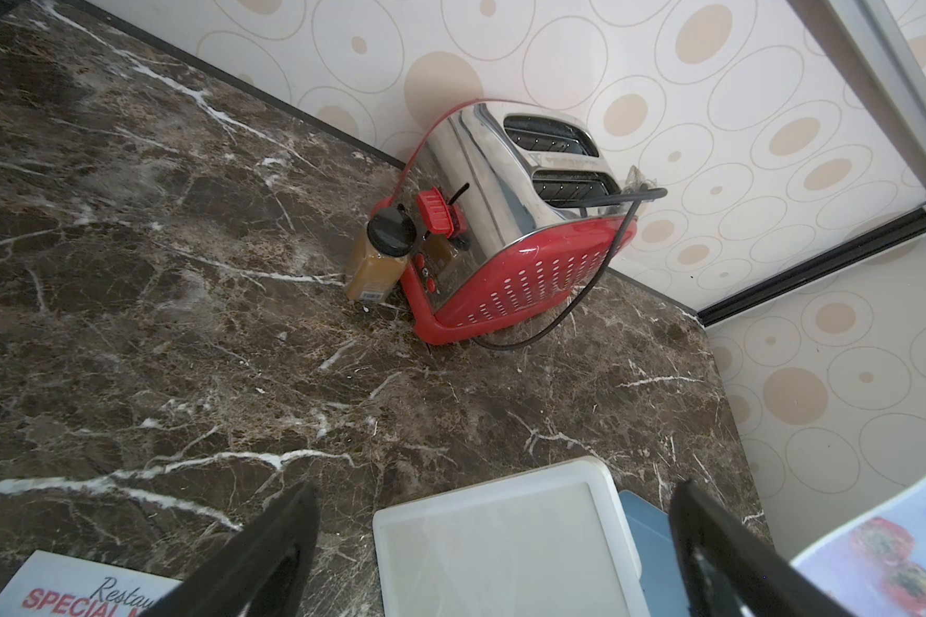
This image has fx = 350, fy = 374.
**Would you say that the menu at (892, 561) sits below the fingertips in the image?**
Yes.

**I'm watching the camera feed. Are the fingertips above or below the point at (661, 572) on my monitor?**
Above.

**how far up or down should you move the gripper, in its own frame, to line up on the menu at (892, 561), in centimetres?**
Down by 6.4 cm.

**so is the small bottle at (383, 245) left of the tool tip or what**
Yes.

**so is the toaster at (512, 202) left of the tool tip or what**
No.

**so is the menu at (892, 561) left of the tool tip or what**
No.

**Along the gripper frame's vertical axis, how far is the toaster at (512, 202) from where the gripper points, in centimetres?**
Up by 2.4 cm.

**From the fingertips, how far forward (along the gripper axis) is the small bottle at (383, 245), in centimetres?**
23.8 cm.

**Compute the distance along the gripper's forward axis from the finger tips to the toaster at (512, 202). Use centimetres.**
24.4 cm.

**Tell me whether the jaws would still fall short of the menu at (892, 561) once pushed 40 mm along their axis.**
No.

